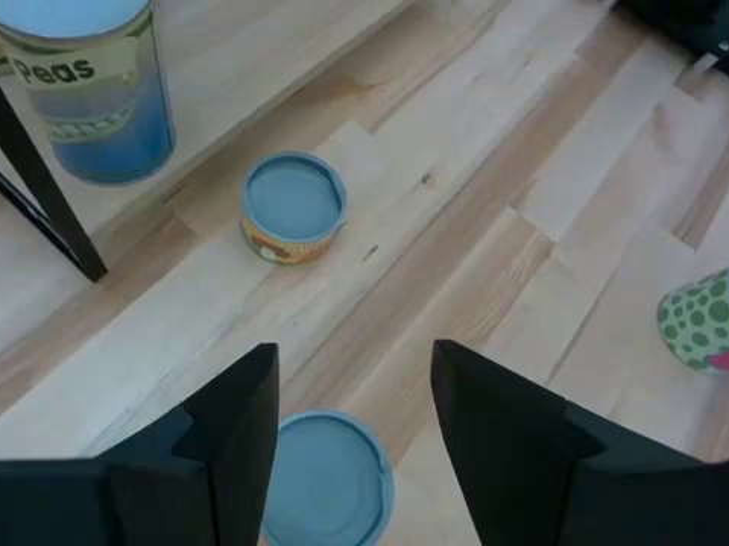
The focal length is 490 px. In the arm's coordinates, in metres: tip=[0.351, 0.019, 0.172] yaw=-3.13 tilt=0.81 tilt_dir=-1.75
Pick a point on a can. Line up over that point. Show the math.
Can: pixel (328, 478)
Going straight down, the gripper lands at: (266, 451)
Gap right in the image: about 0.023 m
Gap up in the image: about -0.017 m
Image right, in the arm's axes = (cos(yaw), sin(yaw)) = (cos(-3.13), sin(-3.13)) = (-1.000, -0.012)
Image up, in the arm's axes = (-sin(yaw), cos(yaw)) = (0.012, -1.000)
Move = gap right * image right + gap up * image up = 0.023 * (-1.000, -0.012) + (-0.017) * (0.012, -1.000) = (-0.023, 0.017) m
New position = tip + move = (0.351, 0.019) + (-0.023, 0.017) = (0.328, 0.036) m
Distance to move = sqrt((-0.023)^2 + 0.017^2) = 0.029 m
Lined up before the move (within 0.02 m)? 0.029 >= 0.02, so no
